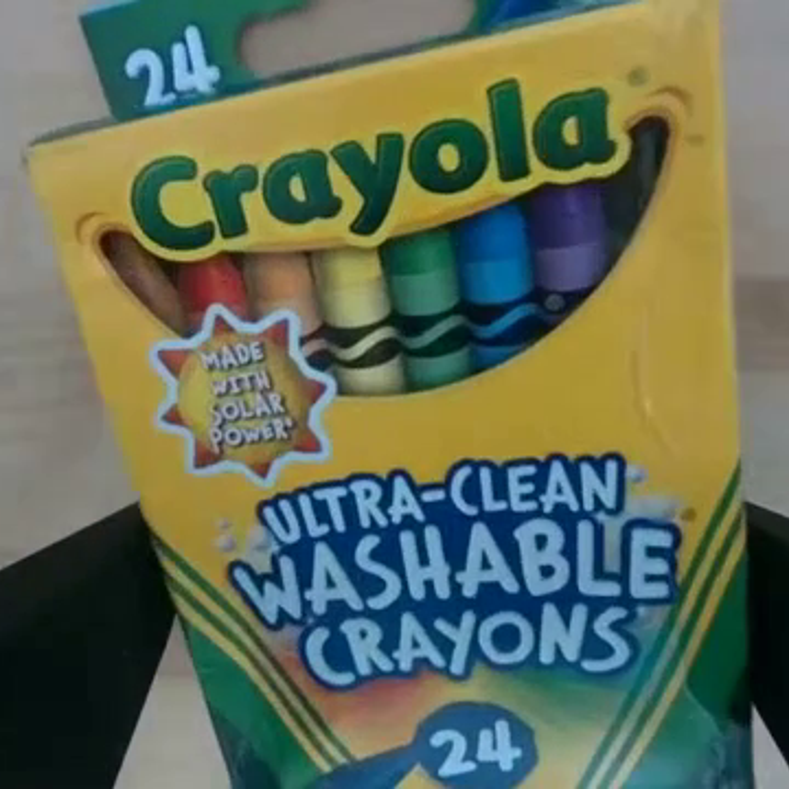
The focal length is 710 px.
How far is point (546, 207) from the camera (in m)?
0.073
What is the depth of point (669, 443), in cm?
7.8
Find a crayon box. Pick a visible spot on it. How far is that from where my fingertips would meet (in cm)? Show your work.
Where the fingertips would meet: pixel (439, 525), depth ≈ 11.0 cm
Crayon box: pixel (413, 417), depth ≈ 8.0 cm
Forward = object depth − fingertip depth = 8.0 − 11.0 = -3.0 cm
Right of the fingertips ≈ -0.6 cm
Down from the fingertips ≈ -1.7 cm
Straight-line distance = √(forward² + right² + down²) = √((-3.0)² + (-0.6)² + (-1.7)²) = 3.5 cm
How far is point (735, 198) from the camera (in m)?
0.096
